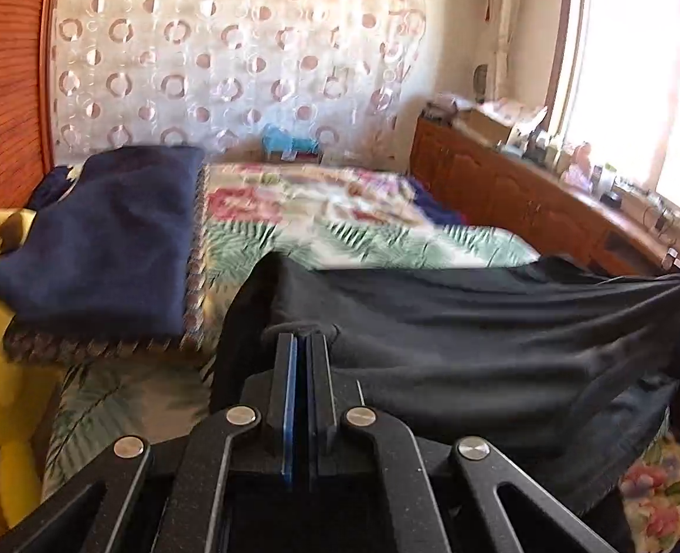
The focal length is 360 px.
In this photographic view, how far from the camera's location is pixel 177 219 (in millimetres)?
290

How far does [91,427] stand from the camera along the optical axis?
0.193 metres

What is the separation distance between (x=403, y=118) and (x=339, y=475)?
2.370 meters

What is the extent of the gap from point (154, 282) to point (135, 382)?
3.27 inches

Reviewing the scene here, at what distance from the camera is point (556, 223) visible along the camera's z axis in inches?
54.49

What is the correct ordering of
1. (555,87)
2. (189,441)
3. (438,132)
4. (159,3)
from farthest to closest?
(438,132) > (555,87) > (159,3) > (189,441)

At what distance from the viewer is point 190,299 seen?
25.3cm

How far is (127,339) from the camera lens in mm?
207

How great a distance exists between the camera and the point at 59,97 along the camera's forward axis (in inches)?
52.86

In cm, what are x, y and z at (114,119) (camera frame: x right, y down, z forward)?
(-120.6, -84.9, 155.0)

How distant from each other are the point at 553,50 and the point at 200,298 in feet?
7.400

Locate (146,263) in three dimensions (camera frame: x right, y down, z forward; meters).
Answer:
(-0.141, -0.008, 0.239)

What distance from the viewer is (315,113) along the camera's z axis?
1.947m

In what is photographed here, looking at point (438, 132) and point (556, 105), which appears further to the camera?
point (438, 132)

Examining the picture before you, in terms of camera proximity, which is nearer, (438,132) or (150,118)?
(150,118)

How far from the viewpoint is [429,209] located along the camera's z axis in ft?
4.451

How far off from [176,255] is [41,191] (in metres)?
0.929

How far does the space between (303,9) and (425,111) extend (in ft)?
3.348

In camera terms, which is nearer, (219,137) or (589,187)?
(589,187)

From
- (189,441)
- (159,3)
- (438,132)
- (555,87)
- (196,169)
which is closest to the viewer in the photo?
(189,441)

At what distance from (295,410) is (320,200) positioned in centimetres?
116.3

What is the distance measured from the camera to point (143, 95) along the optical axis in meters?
1.549

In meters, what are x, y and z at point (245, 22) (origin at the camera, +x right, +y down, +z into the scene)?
(-0.464, -1.332, 1.519)
